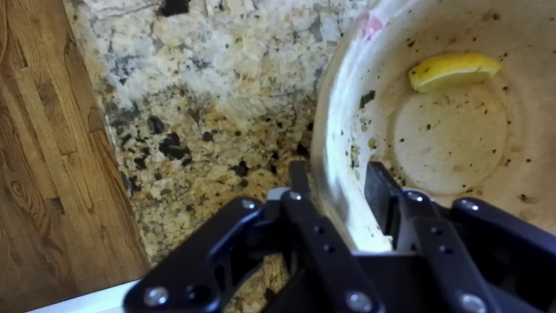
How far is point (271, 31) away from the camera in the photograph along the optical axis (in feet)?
0.714

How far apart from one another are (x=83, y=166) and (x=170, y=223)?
1.117 m

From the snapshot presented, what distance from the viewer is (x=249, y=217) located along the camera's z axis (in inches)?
4.43

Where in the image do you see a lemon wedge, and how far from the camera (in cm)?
(454, 71), 20.2 cm

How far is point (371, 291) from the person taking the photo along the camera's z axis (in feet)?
0.235

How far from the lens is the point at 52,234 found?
3.896ft

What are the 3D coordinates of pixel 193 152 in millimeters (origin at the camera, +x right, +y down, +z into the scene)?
(-61, -3, 227)

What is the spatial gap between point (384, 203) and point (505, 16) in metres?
0.140

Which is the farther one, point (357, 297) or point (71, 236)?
point (71, 236)

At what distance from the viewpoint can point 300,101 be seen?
0.738 ft

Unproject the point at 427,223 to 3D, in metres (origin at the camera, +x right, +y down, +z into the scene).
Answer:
(0.047, 0.021, 0.101)

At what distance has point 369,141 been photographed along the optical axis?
220 mm

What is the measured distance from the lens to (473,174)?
228 millimetres

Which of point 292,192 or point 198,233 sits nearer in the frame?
point 198,233

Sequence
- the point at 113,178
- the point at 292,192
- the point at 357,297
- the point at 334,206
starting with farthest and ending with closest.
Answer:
1. the point at 113,178
2. the point at 334,206
3. the point at 292,192
4. the point at 357,297

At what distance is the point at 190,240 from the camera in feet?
0.324

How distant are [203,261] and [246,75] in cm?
15.7

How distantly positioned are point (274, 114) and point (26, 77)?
1266 millimetres
